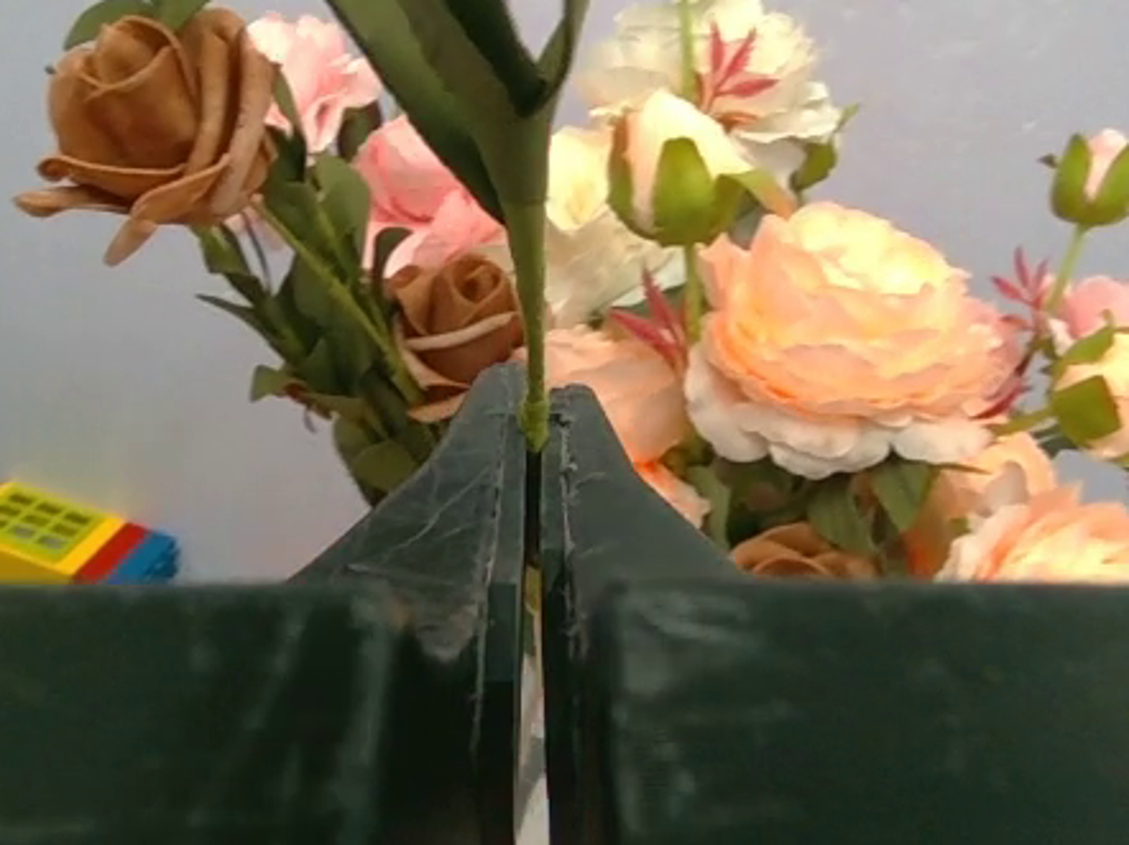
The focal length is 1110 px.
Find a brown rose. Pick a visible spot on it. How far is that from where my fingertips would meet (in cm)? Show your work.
Where the fingertips would meet: pixel (535, 407), depth ≈ 14.9 cm
Brown rose: pixel (157, 93), depth ≈ 18.9 cm
Forward = object depth − fingertip depth = 18.9 − 14.9 = 4.0 cm
Right of the fingertips ≈ -6.6 cm
Down from the fingertips ≈ -4.9 cm
Total distance = √(forward² + right² + down²) = √(4.0² + (-6.6)² + (-4.9)²) = 9.1 cm
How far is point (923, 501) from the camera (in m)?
0.234
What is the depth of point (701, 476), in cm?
26.4
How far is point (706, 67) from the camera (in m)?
0.294
